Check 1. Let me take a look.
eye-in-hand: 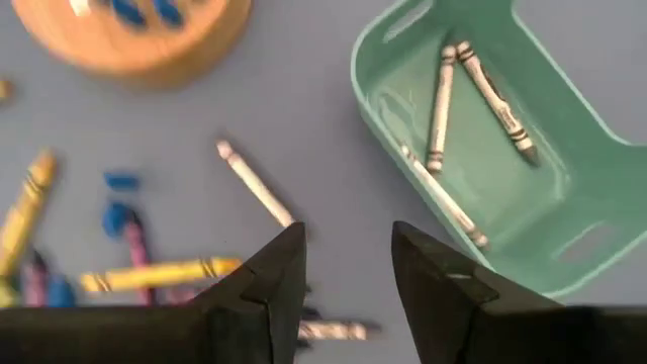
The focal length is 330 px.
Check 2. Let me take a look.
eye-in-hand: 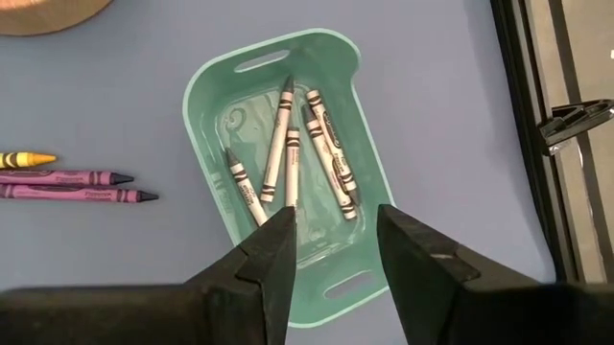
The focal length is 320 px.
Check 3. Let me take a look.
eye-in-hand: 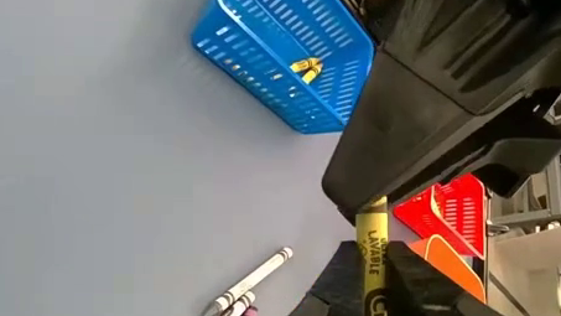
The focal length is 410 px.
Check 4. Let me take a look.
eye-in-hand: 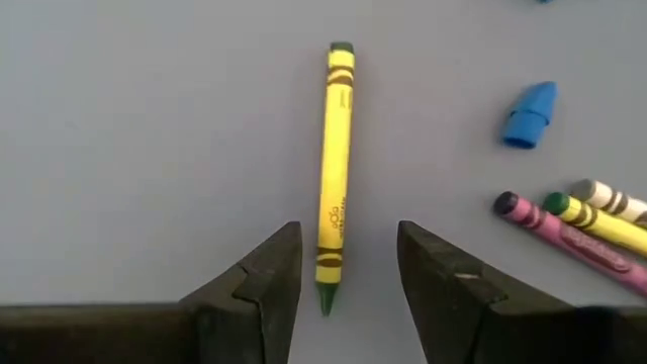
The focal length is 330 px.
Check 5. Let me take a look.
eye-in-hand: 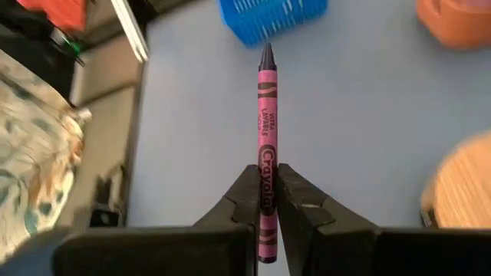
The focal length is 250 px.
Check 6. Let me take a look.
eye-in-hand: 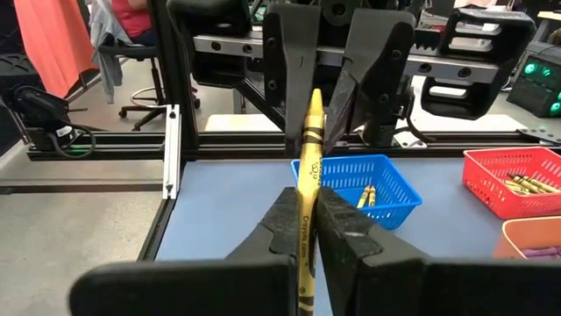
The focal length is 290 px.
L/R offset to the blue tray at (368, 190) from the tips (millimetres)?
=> right 128 mm
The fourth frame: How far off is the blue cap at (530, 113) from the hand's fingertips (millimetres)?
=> 72 mm
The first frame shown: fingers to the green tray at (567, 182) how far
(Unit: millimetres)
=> 172 mm
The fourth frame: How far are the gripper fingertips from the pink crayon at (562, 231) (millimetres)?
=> 71 mm
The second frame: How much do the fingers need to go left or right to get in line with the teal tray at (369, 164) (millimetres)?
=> right 33 mm
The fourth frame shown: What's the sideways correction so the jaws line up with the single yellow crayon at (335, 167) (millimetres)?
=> left 6 mm
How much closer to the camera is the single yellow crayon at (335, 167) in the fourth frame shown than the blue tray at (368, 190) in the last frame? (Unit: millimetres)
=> 340 mm
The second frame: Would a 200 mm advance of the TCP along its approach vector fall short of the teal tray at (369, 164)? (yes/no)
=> no
